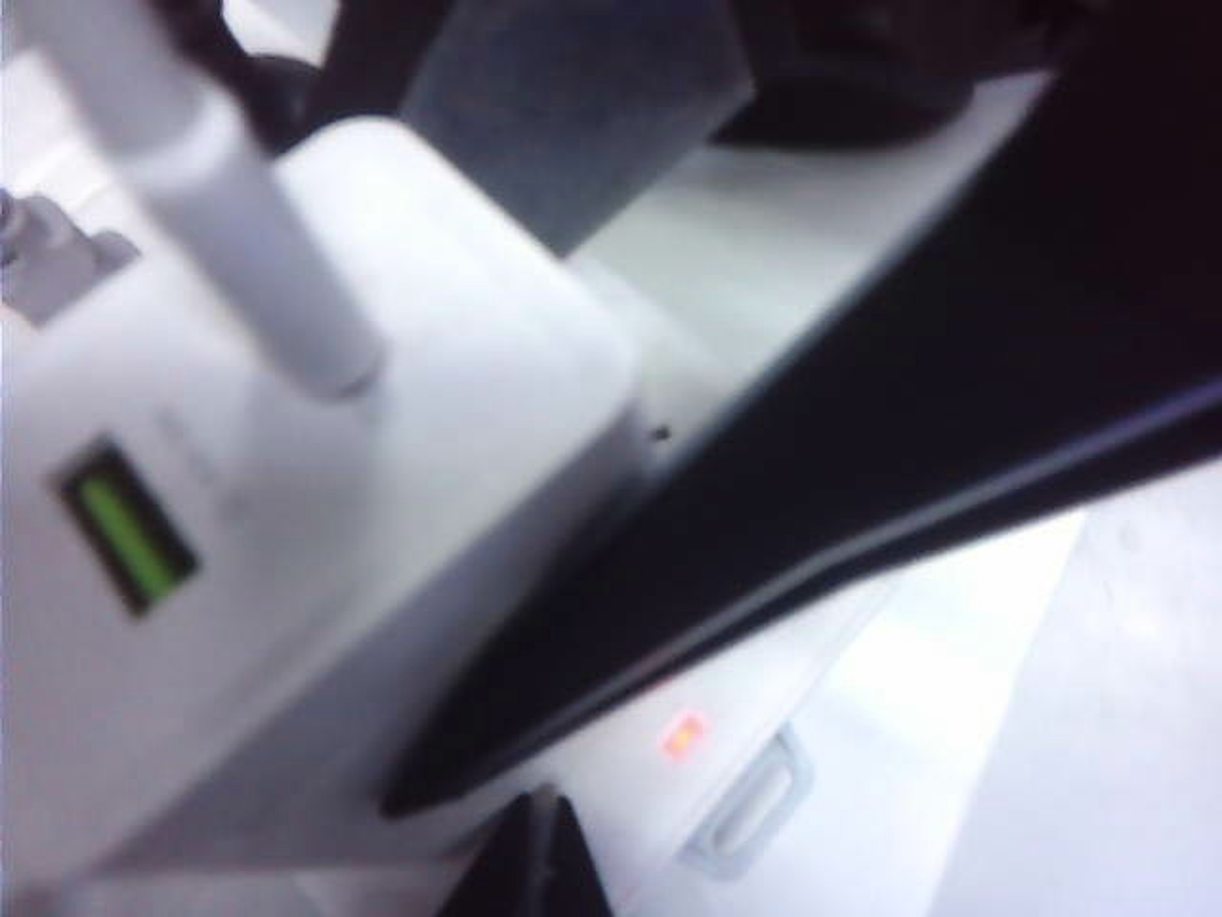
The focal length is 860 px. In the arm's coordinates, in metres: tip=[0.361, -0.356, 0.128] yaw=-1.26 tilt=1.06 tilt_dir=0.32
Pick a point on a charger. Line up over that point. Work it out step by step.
Charger: pixel (289, 537)
Spot straight below the gripper: (542, 808)
Error right in the image ≈ -0.011 m
Error up in the image ≈ 0.007 m
Image right, in the arm's axes = (cos(yaw), sin(yaw)) = (cos(-1.26), sin(-1.26)) = (0.306, -0.952)
Image up, in the arm's axes = (-sin(yaw), cos(yaw)) = (0.952, 0.306)
Move = error right * image right + error up * image up = -0.011 * (0.306, -0.952) + 0.007 * (0.952, 0.306) = (0.003, 0.013) m
New position = tip + move = (0.361, -0.356) + (0.003, 0.013) = (0.364, -0.343) m
Distance to move = sqrt(0.003^2 + 0.013^2) = 0.013 m
Already lined up (within 0.02 m)? 0.013 < 0.02, so yes
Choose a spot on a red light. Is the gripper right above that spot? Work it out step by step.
Red light: pixel (682, 734)
Spot straight below the gripper: (542, 808)
Error right in the image ≈ 0.017 m
Error up in the image ≈ 0.016 m
Image right, in the arm's axes = (cos(yaw), sin(yaw)) = (cos(-1.26), sin(-1.26)) = (0.306, -0.952)
Image up, in the arm's axes = (-sin(yaw), cos(yaw)) = (0.952, 0.306)
Move = error right * image right + error up * image up = 0.017 * (0.306, -0.952) + 0.016 * (0.952, 0.306) = (0.020, -0.011) m
New position = tip + move = (0.361, -0.356) + (0.020, -0.011) = (0.381, -0.367) m
Distance to move = sqrt(0.020^2 + (-0.011)^2) = 0.023 m
Lined up (within 0.02 m)? 0.023 >= 0.02, so no
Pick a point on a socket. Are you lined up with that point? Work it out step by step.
Socket: pixel (753, 807)
Spot straight below the gripper: (542, 808)
Error right in the image ≈ 0.029 m
Error up in the image ≈ 0.008 m
Image right, in the arm's axes = (cos(yaw), sin(yaw)) = (cos(-1.26), sin(-1.26)) = (0.306, -0.952)
Image up, in the arm's axes = (-sin(yaw), cos(yaw)) = (0.952, 0.306)
Move = error right * image right + error up * image up = 0.029 * (0.306, -0.952) + 0.008 * (0.952, 0.306) = (0.016, -0.025) m
New position = tip + move = (0.361, -0.356) + (0.016, -0.025) = (0.377, -0.381) m
Distance to move = sqrt(0.016^2 + (-0.025)^2) = 0.030 m
Lined up (within 0.02 m)? 0.030 >= 0.02, so no
